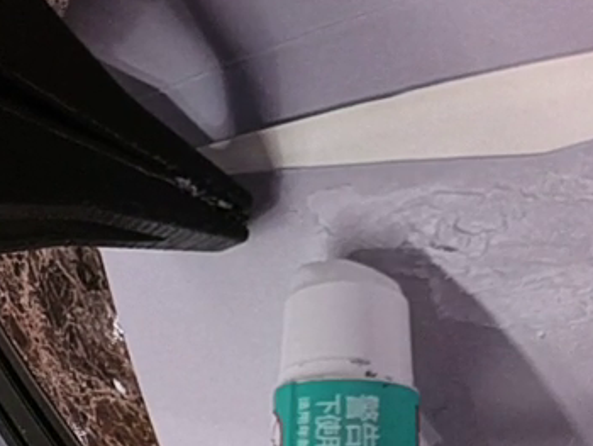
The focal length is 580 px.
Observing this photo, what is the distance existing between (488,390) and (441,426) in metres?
0.013

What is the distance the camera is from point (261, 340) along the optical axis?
0.121 m

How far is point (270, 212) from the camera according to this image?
11.3cm

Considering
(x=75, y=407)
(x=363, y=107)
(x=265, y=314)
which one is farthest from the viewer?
(x=75, y=407)

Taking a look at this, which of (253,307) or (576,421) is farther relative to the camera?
(253,307)

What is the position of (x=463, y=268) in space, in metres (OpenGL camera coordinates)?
(0.028, -0.008, -0.094)

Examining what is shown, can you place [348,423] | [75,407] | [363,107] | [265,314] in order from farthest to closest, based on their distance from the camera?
[75,407], [265,314], [363,107], [348,423]

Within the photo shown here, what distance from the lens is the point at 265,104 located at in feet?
0.355

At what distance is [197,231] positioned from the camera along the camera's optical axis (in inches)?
3.82

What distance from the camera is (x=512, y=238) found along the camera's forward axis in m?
0.088

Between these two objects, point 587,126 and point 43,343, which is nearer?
point 587,126

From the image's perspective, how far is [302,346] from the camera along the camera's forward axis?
0.282 ft

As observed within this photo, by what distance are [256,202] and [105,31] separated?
55 mm

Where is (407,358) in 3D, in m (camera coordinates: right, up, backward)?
(0.017, -0.021, -0.087)

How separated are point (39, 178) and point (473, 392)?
3.13 inches

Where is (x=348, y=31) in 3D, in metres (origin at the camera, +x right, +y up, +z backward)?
(0.009, 0.033, -0.096)

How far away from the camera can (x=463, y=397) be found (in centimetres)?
9.9

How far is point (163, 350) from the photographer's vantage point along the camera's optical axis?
139 mm

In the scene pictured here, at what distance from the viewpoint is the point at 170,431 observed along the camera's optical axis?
0.479ft

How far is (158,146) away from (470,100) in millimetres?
50

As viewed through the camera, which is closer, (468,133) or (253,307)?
(468,133)

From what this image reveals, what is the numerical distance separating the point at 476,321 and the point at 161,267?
7.3cm

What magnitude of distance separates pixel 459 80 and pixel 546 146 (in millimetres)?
17
